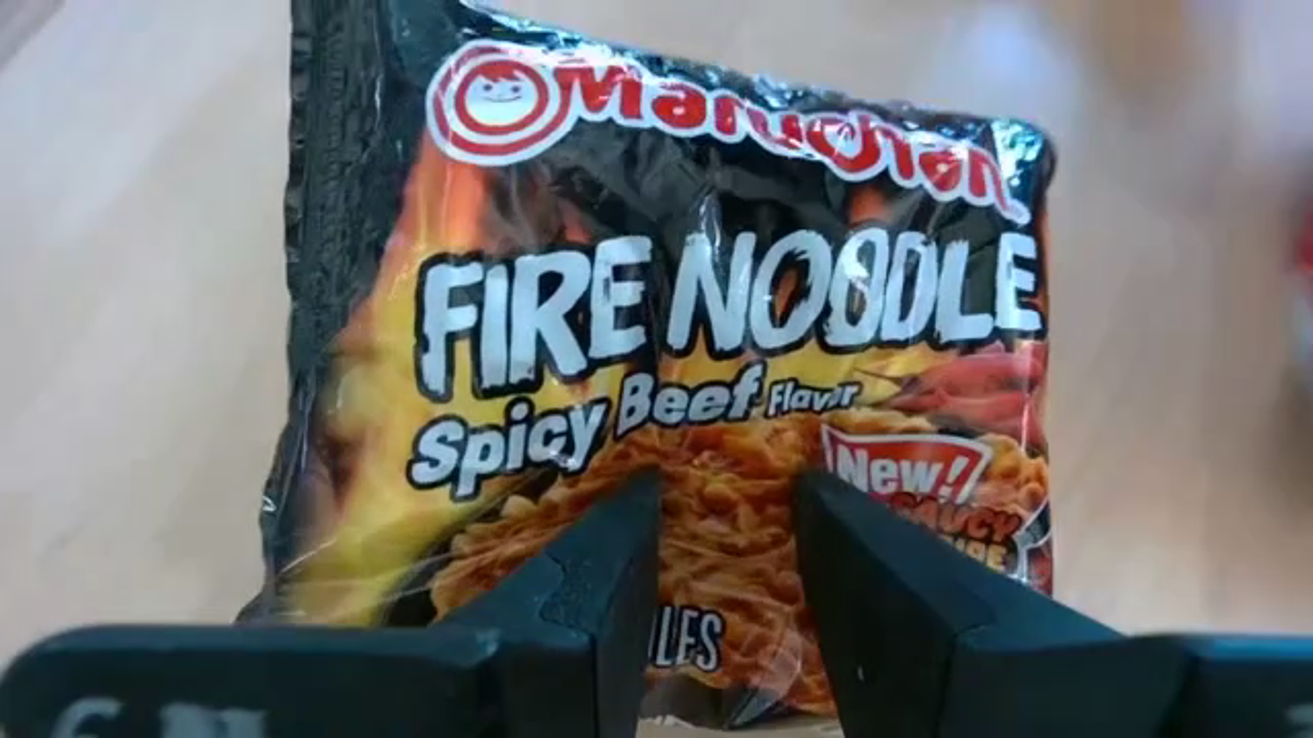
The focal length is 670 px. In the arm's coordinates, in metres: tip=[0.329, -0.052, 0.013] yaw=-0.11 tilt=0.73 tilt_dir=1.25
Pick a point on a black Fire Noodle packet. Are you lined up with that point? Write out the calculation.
Black Fire Noodle packet: at (678, 390)
Spot straight below the gripper: (723, 491)
Gap right in the image ≈ -0.011 m
Gap up in the image ≈ 0.011 m
Image right, in the arm's axes = (cos(yaw), sin(yaw)) = (cos(-0.11), sin(-0.11)) = (0.994, -0.110)
Image up, in the arm's axes = (-sin(yaw), cos(yaw)) = (0.110, 0.994)
Move = gap right × image right + gap up × image up = -0.011 × (0.994, -0.110) + 0.011 × (0.110, 0.994) = (-0.010, 0.012) m
New position = tip + move = (0.329, -0.052) + (-0.010, 0.012) = (0.319, -0.040) m
Length of the move = √((-0.010)² + 0.012²) = 0.016 m
Lined up (within 0.02 m)? 0.016 < 0.02, so yes
